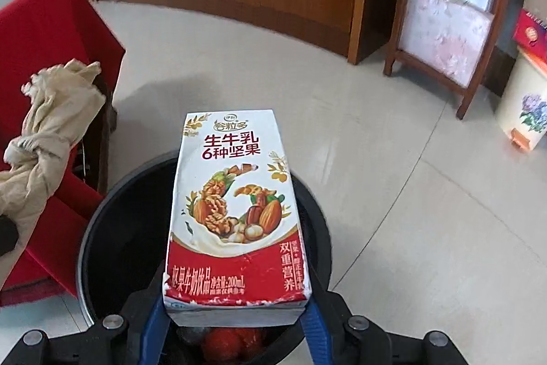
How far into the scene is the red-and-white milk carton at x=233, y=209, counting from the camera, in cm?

The distance between the lens and the red-and-white milk carton at x=233, y=209 is 11.3cm.

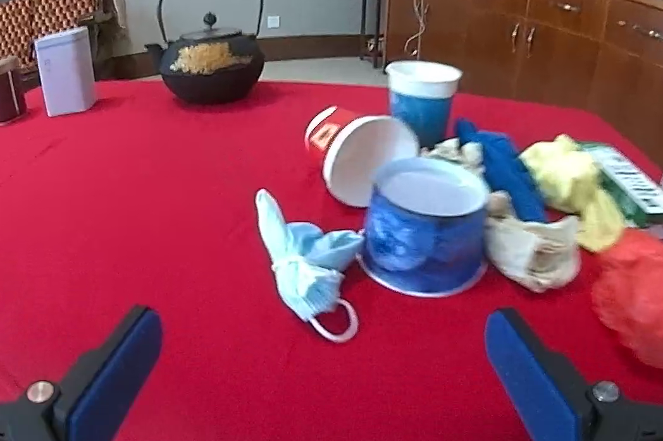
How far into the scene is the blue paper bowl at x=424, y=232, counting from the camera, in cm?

The distance between the lens and the blue paper bowl at x=424, y=232 is 19.8cm.

